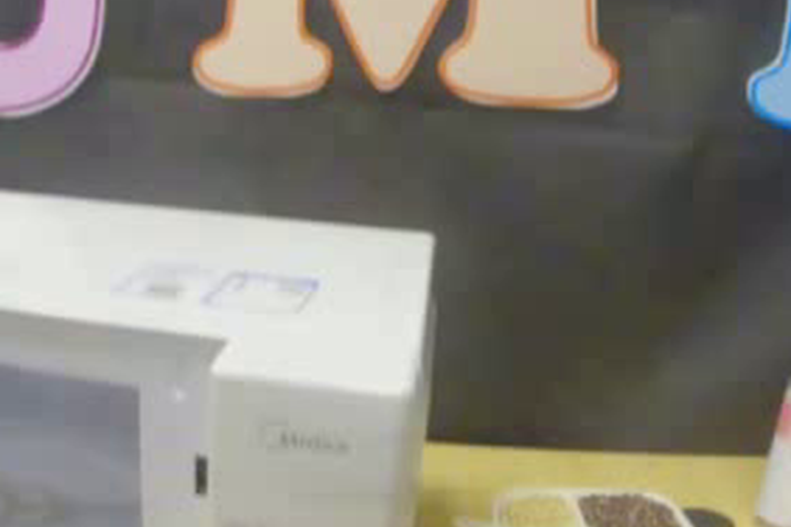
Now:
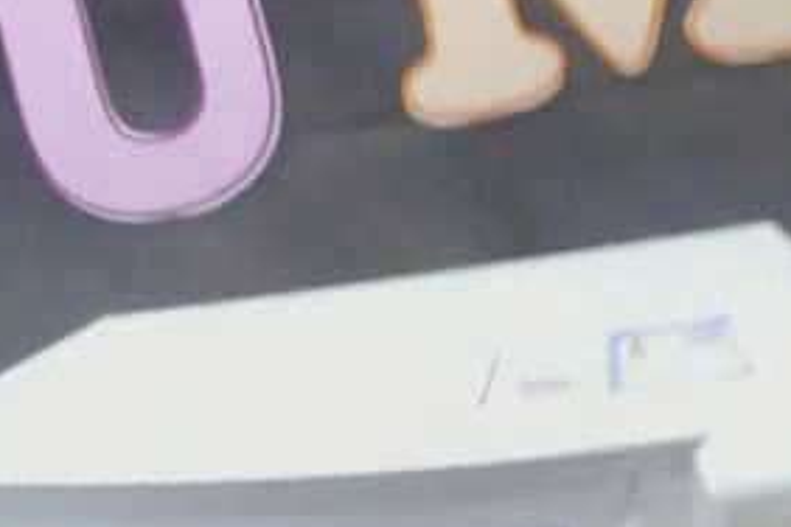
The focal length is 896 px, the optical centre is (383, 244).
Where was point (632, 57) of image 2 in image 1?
[387, 76]
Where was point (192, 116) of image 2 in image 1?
[26, 35]
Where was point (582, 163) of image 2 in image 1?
[325, 155]
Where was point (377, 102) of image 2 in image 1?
[174, 62]
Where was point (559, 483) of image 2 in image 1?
[138, 351]
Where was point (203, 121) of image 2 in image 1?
[33, 42]
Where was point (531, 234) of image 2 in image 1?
[260, 198]
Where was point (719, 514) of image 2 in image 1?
[217, 389]
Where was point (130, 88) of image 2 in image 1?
out of view
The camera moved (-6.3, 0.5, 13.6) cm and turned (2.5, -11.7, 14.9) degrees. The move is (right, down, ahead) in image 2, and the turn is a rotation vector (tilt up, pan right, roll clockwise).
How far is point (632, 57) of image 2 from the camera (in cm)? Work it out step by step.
Same point in image 1: (387, 76)
Lens distortion: too large to triangulate
Depth by eye ≈ 61.4 cm
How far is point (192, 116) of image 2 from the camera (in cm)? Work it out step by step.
Same point in image 1: (26, 35)
Lens distortion: too large to triangulate
Depth by eye ≈ 68.1 cm
